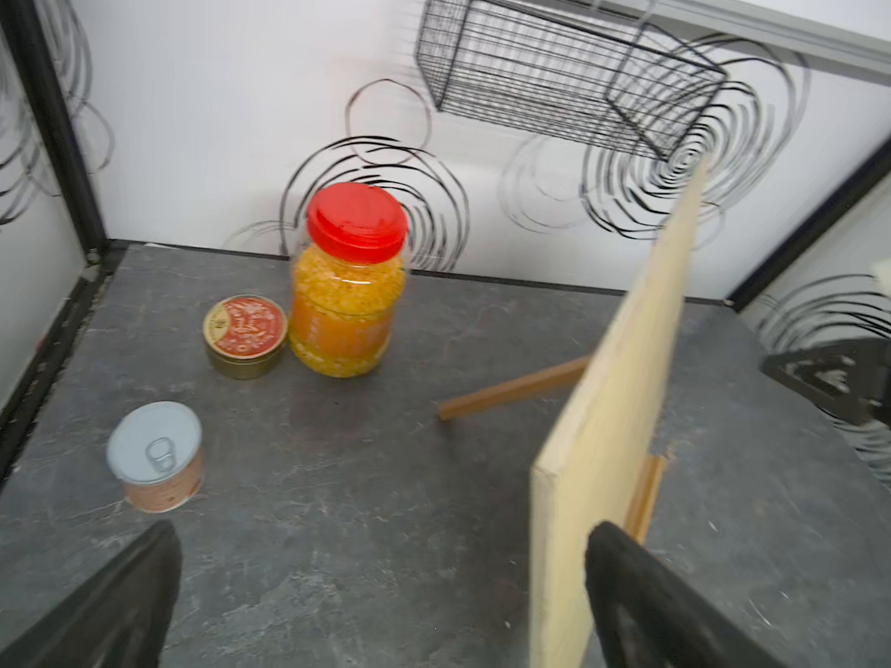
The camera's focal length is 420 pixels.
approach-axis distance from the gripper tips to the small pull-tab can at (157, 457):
21.1 cm
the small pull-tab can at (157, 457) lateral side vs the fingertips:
Left
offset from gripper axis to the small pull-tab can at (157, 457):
20.3 cm left, then 19.8 cm down
